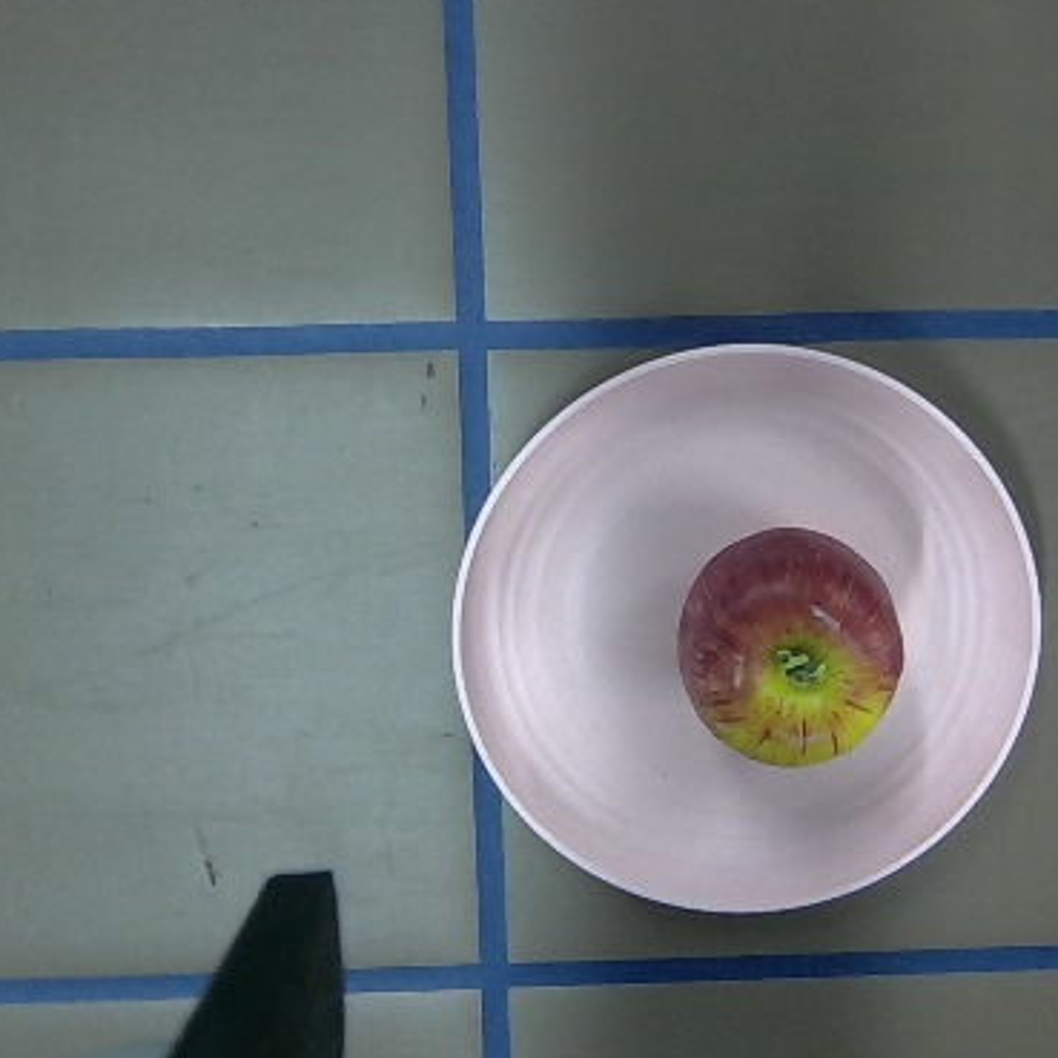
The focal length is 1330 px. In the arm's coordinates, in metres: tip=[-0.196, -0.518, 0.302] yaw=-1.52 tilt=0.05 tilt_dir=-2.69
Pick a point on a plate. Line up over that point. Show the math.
Plate: pixel (703, 445)
Spot straight below the gripper: (650, 450)
Error right in the image ≈ 0.019 m
Error up in the image ≈ 0.001 m
Image right, in the arm's axes = (cos(yaw), sin(yaw)) = (cos(-1.52), sin(-1.52)) = (0.051, -0.999)
Image up, in the arm's axes = (-sin(yaw), cos(yaw)) = (0.999, 0.051)
Move = error right · image right + error up · image up = 0.019 · (0.051, -0.999) + 0.001 · (0.999, 0.051) = (0.002, -0.019) m
Target = tip + move = (-0.196, -0.518) + (0.002, -0.019) = (-0.194, -0.537) m
Distance to move = √(0.002² + (-0.019)²) = 0.019 m
Already lined up (within 0.02 m)? 0.019 < 0.02, so yes
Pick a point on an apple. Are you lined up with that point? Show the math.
Apple: pixel (787, 632)
Spot straight below the gripper: (650, 450)
Error right in the image ≈ 0.040 m
Error up in the image ≈ -0.046 m
Image right, in the arm's axes = (cos(yaw), sin(yaw)) = (cos(-1.52), sin(-1.52)) = (0.051, -0.999)
Image up, in the arm's axes = (-sin(yaw), cos(yaw)) = (0.999, 0.051)
Move = error right · image right + error up · image up = 0.040 · (0.051, -0.999) + (-0.046) · (0.999, 0.051) = (-0.044, -0.042) m
Target = tip + move = (-0.196, -0.518) + (-0.044, -0.042) = (-0.240, -0.560) m
Distance to move = √((-0.044)² + (-0.042)²) = 0.061 m
Lined up (within 0.02 m)? 0.061 ≥ 0.02, so no
